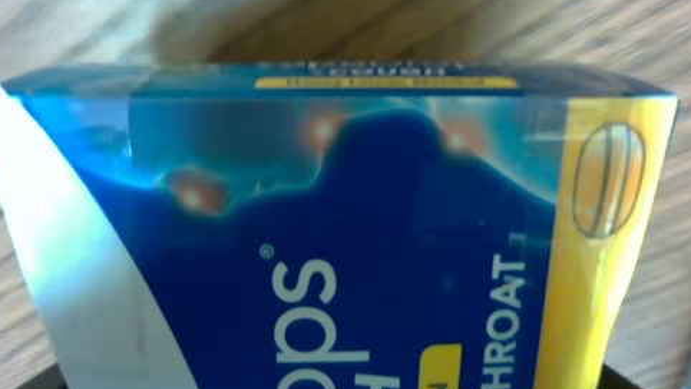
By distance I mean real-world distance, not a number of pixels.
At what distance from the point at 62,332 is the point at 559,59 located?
0.341 feet

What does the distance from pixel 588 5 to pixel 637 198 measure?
0.058 metres

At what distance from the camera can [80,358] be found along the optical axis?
0.203 ft

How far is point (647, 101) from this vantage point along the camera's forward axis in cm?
5.3

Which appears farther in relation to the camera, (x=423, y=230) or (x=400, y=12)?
(x=400, y=12)

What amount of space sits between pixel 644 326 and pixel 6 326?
175 mm

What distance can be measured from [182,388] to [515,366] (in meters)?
0.044

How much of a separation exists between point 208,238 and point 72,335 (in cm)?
2.5

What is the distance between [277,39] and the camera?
0.095 meters

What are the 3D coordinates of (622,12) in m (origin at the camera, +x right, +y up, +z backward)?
(0.058, 0.038, -0.097)

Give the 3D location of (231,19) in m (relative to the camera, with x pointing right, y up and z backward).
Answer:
(-0.024, 0.036, -0.093)

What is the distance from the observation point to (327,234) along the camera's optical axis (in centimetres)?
5.5

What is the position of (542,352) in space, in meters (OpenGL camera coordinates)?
(0.026, -0.021, -0.062)

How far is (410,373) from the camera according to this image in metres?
0.062

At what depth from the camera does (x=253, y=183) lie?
53mm

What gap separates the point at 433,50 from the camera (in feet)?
0.322

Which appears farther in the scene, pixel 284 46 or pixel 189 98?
pixel 284 46

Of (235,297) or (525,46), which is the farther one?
(525,46)

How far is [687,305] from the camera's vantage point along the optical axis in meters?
0.131

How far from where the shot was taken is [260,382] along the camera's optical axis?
0.062 meters

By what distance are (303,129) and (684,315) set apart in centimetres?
13.4
